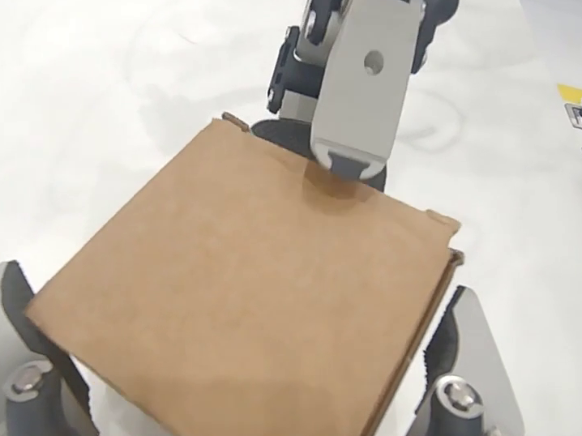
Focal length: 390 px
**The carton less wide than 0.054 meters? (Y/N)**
N

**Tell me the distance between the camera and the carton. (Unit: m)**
Roughly 0.096 meters from the viewpoint.

